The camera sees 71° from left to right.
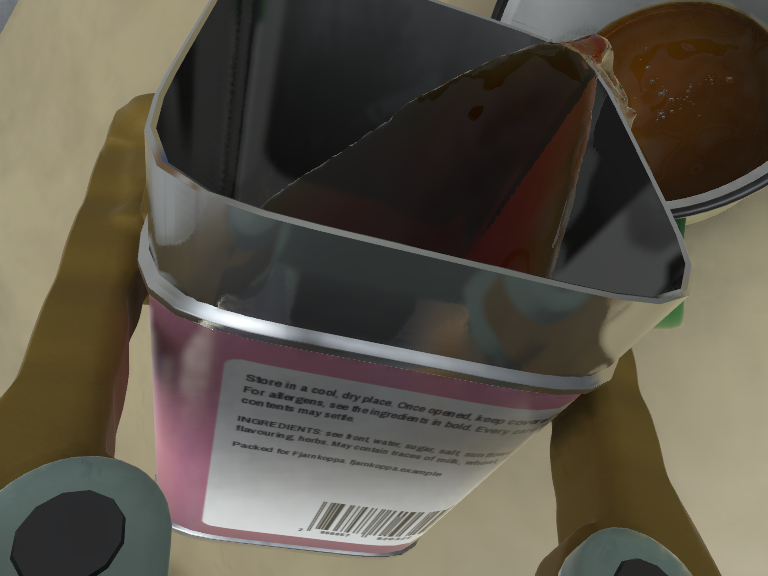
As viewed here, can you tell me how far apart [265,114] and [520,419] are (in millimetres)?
88

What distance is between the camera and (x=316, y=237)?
2.29 inches

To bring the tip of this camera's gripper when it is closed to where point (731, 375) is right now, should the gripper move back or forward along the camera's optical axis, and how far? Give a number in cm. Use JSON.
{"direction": "forward", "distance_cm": 6.2}

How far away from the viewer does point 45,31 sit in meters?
0.39

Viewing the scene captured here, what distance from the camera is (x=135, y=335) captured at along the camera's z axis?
0.35 meters

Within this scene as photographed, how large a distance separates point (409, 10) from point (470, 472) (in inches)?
3.64

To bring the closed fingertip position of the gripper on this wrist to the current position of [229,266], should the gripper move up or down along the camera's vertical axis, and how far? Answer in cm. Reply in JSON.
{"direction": "down", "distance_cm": 1.8}

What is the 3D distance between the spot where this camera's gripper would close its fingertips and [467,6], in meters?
0.15

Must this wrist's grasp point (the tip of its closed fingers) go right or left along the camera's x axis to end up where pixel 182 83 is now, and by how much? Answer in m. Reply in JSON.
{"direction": "left", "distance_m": 0.023}

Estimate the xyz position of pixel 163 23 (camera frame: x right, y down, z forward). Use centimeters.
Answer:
(-13.4, -16.0, 32.9)

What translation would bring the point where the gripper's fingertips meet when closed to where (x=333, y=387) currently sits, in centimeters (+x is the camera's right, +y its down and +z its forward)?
(-0.4, 3.5, -5.4)

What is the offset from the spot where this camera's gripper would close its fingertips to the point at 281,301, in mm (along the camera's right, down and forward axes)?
(-9, 22, -68)

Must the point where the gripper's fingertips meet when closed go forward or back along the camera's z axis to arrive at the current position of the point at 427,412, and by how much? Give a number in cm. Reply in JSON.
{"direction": "back", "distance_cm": 4.9}

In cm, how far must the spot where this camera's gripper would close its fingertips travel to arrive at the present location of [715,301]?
14.2

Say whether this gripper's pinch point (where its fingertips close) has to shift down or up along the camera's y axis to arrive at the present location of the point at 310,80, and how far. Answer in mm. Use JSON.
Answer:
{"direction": "up", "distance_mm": 26}

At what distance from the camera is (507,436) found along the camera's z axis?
92mm

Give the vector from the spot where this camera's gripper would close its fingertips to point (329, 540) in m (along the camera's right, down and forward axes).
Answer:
(-0.010, 0.083, 0.001)

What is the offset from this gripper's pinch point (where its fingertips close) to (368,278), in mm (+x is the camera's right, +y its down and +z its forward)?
(2, 19, -71)

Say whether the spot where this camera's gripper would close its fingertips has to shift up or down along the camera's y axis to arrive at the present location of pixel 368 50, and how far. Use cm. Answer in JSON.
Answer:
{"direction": "up", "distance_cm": 3.0}

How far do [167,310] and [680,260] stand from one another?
7.1 cm
